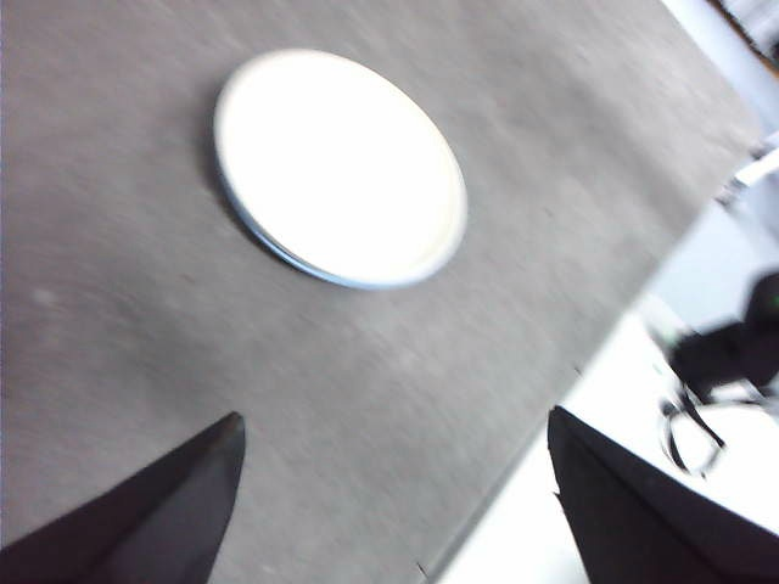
### sideways + vertical offset from gripper axis to the white plate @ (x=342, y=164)
Give it in cm. Round it. Count right and up as positive.
-5, 1

